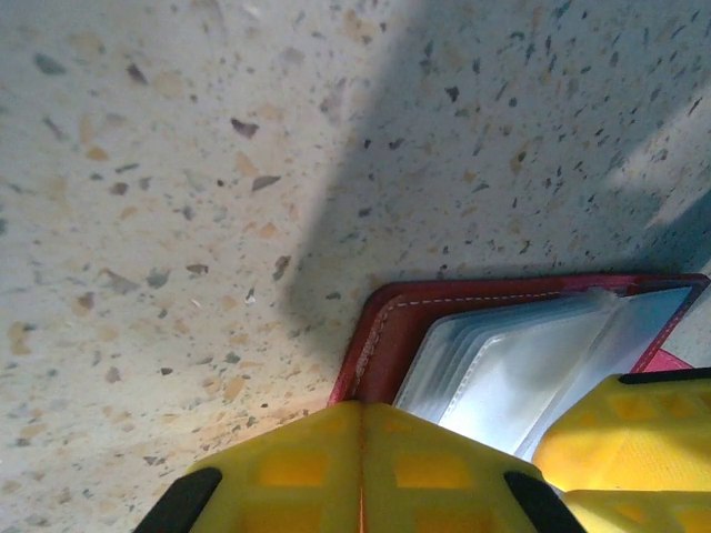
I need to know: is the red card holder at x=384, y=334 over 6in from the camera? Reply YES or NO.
NO
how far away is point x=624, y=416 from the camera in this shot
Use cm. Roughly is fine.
Approximately 12cm.
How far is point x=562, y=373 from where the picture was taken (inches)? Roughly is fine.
About 5in from the camera.
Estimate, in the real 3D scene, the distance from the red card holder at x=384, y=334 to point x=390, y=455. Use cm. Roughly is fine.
I'd say 2cm.
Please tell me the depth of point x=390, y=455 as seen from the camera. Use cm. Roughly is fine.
About 7cm.
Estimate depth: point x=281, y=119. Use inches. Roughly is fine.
About 2in from the camera.
